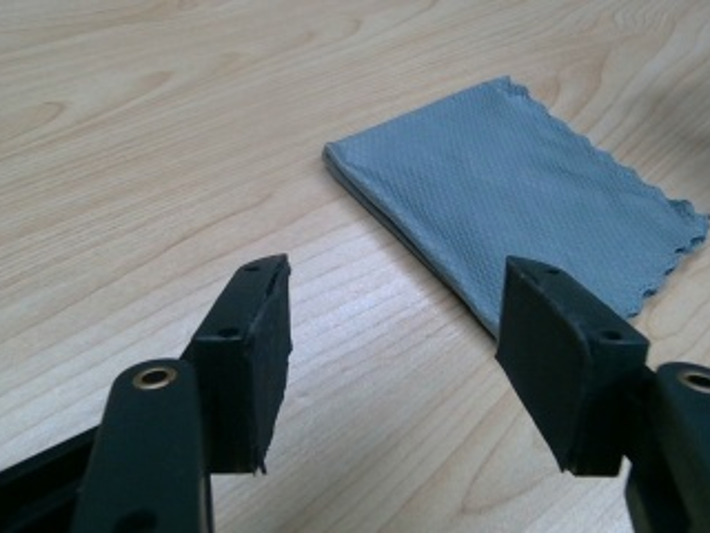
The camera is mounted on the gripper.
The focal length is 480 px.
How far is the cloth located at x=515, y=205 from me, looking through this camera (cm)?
20.2 cm.
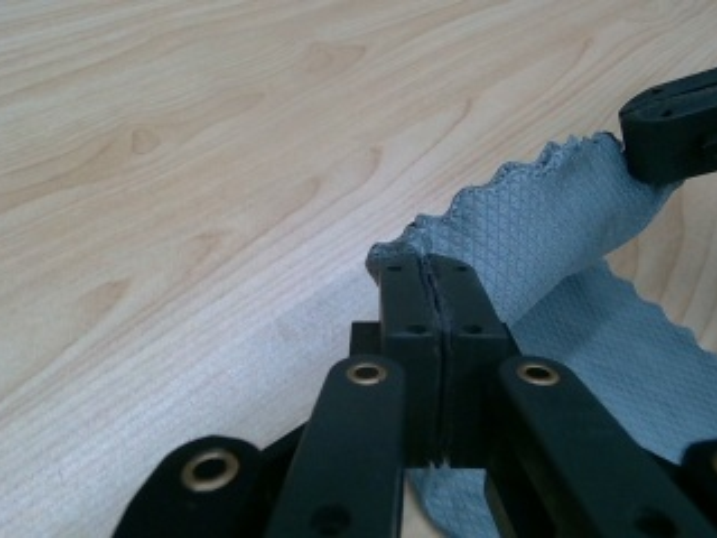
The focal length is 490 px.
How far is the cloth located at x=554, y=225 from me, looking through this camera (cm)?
12.0 cm.
